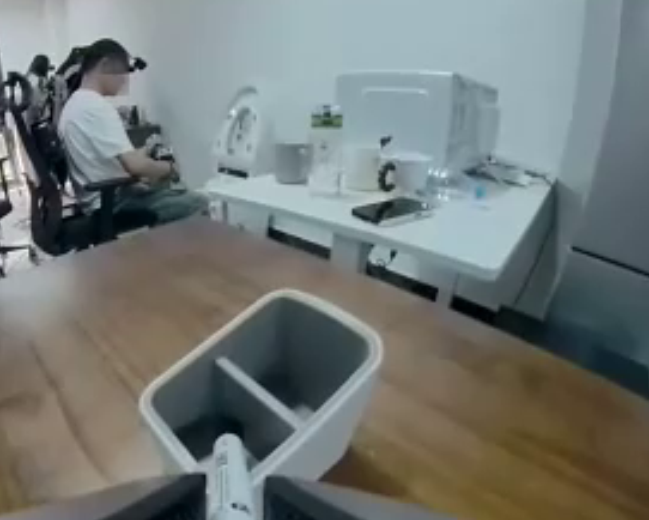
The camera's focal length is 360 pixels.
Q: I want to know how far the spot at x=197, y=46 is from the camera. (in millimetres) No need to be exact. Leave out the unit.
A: 2255
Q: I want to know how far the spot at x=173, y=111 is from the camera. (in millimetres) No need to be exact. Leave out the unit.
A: 2611
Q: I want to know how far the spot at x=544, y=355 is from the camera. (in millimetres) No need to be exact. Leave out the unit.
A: 363
